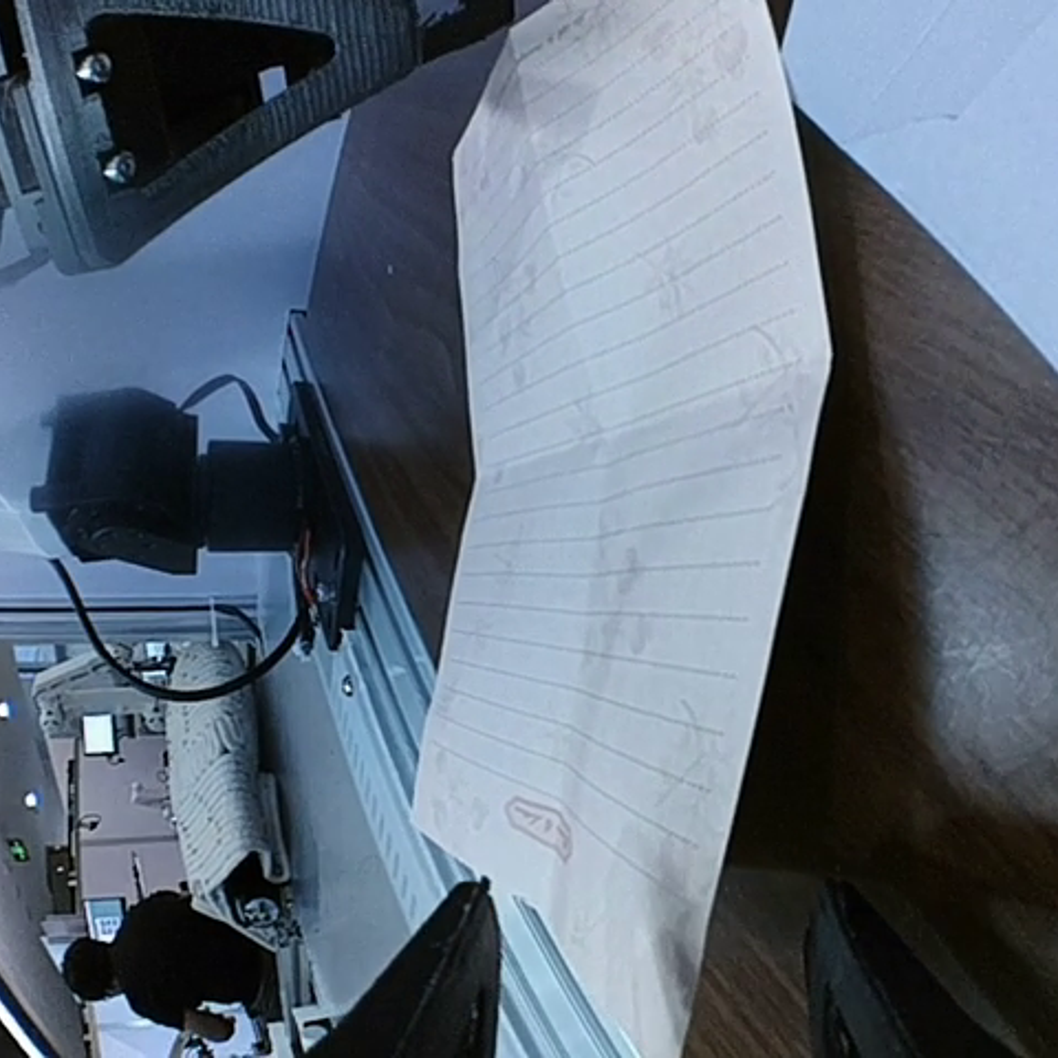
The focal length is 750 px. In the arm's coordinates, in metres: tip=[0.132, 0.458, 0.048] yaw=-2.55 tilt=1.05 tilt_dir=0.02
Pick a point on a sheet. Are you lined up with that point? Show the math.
Sheet: pixel (631, 441)
Going straight down, the gripper lands at: (708, 907)
Offset right in the picture ≈ -0.044 m
Offset up in the picture ≈ 0.075 m
Picture right, in the arm's axes = (cos(yaw), sin(yaw)) = (cos(-2.55), sin(-2.55)) = (-0.830, -0.558)
Picture up, in the arm's axes = (-sin(yaw), cos(yaw)) = (0.558, -0.830)
Move = offset right · picture right + offset up · picture up = -0.044 · (-0.830, -0.558) + 0.075 · (0.558, -0.830) = (0.078, -0.038) m
Goal = tip + move = (0.132, 0.458) + (0.078, -0.038) = (0.210, 0.420) m
Distance to move = √(0.078² + (-0.038)²) = 0.087 m
Lined up (within 0.02 m)? 0.087 ≥ 0.02, so no
